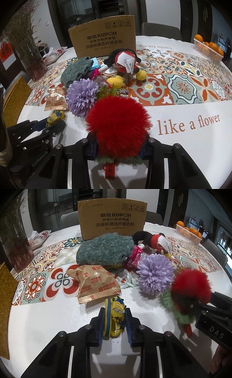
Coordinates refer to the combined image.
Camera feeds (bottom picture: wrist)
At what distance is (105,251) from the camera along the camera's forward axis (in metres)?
0.157

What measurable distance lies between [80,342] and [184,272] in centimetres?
15.5

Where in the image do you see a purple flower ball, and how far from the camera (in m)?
[156,274], 0.105 m

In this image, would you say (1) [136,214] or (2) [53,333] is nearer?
(2) [53,333]

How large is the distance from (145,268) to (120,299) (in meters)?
0.053

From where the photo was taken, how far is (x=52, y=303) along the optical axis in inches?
5.19

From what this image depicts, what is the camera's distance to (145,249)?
0.794 ft

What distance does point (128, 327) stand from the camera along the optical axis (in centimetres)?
8.1

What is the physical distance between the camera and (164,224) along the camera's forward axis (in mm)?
2040

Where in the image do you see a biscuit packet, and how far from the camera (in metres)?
[94,285], 0.123 metres

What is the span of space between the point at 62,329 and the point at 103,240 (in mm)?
180

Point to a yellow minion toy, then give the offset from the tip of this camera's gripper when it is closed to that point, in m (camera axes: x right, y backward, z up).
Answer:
(116,316), offset (0.001, 0.036, 0.003)

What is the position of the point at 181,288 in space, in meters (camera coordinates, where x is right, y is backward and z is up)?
(0.093, -0.099, -0.001)

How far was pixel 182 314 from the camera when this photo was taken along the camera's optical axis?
0.100m

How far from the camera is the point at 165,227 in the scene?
0.557 m

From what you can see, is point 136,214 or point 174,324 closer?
point 174,324

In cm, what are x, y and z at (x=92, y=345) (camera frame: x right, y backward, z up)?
(-1.9, -6.3, -4.9)

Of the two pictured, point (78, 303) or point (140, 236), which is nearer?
point (78, 303)

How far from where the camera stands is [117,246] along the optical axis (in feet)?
0.495

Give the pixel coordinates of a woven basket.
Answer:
(5,305)

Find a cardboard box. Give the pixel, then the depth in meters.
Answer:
[111, 218], 0.226 meters

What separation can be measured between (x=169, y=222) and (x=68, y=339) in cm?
320.6
